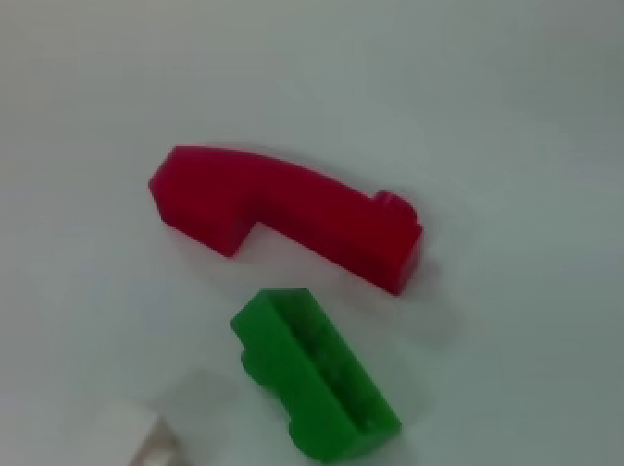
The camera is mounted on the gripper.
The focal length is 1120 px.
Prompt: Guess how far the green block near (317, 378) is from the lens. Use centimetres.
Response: 19.2 cm, roughly.

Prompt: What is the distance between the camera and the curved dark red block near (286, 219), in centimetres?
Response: Around 20.7 cm.

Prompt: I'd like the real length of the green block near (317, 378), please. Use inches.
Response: Estimated 1.3 in.

